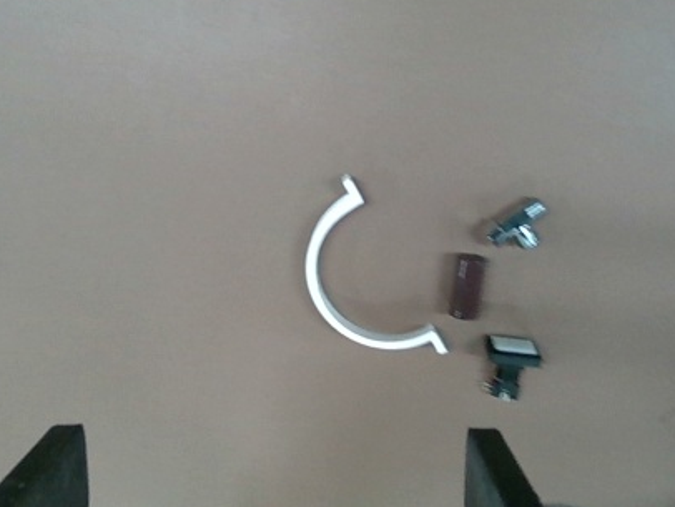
The depth of pixel (589,266) is 25.5 inches.
The depth of pixel (586,88) is 23.9 inches.
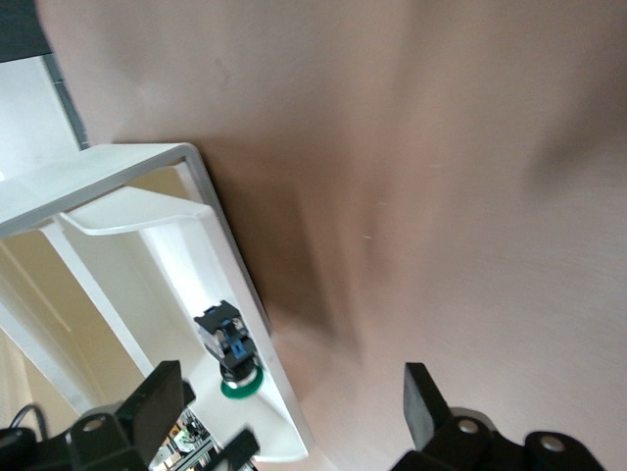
The depth of pixel (473,214) is 8.1 inches.
The depth of pixel (453,82) is 7.1 inches.
